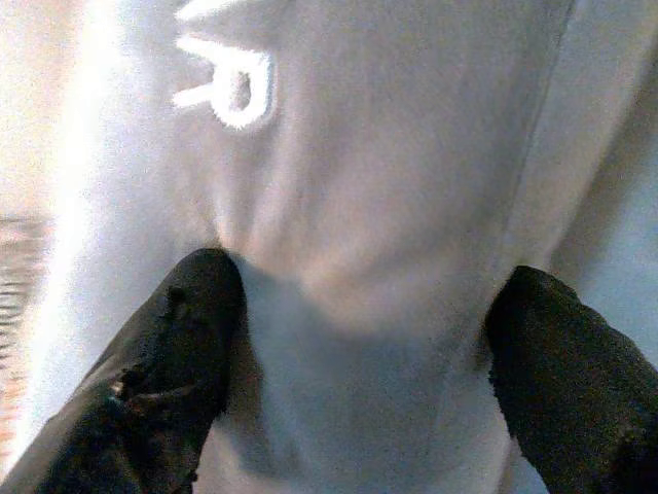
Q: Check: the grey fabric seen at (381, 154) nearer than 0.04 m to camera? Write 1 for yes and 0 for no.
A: 0
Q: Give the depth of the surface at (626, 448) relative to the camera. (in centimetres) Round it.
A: Roughly 6 cm from the viewpoint.
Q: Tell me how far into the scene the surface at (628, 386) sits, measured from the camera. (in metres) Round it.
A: About 0.06 m.
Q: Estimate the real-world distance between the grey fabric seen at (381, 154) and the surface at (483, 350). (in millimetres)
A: 45 mm
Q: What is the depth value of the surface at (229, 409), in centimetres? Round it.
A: Looks like 9 cm.
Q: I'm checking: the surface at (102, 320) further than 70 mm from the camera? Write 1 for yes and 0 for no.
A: 1
